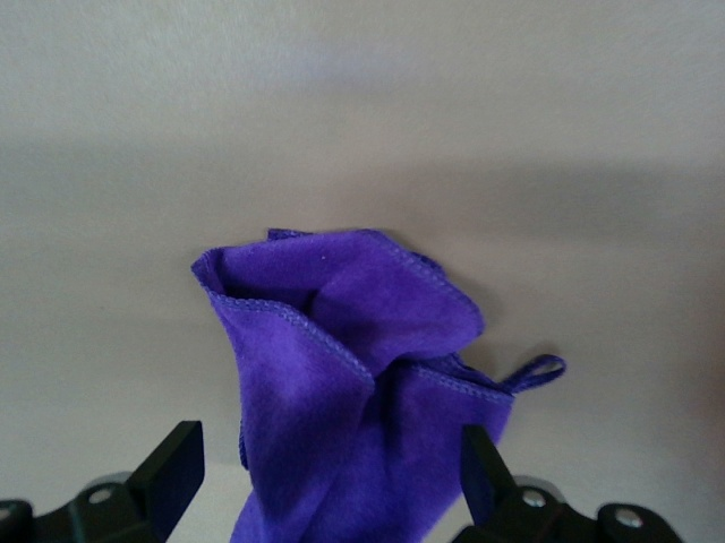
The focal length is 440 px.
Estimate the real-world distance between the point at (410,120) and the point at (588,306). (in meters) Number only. 0.119
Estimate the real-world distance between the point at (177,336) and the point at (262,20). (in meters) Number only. 0.154
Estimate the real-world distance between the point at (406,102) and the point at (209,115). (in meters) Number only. 0.083
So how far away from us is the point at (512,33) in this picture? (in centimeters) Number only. 16.6
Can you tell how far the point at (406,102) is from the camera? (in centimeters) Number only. 17.8
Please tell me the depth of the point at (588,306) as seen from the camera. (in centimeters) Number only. 20.5
